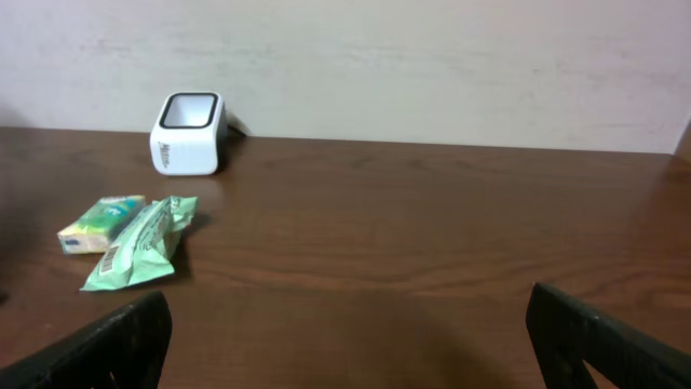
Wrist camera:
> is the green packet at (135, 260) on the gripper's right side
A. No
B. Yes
A
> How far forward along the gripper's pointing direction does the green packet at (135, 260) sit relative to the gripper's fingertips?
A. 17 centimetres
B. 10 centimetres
A
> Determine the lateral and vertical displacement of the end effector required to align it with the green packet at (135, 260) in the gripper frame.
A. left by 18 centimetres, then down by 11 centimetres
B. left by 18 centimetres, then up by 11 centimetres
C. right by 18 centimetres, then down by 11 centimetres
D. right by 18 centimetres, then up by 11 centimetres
A
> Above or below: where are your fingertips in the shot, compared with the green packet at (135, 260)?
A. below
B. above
A
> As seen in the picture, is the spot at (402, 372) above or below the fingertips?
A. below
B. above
A
